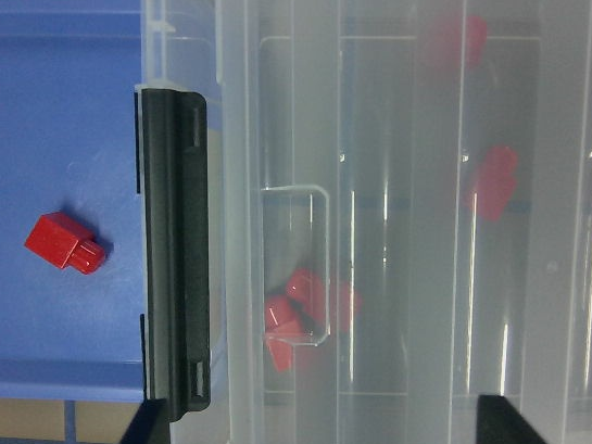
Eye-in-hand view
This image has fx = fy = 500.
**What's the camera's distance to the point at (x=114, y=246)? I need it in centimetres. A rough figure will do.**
It's roughly 43cm from the lens.

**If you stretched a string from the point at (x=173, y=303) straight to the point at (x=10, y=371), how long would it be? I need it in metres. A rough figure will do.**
About 0.27m.

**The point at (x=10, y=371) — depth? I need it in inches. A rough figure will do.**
17in, roughly.

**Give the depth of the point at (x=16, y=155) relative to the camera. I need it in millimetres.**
Maybe 420mm.

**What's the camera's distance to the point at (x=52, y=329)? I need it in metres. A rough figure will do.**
Looks like 0.44m.

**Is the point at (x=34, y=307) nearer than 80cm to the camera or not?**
Yes.

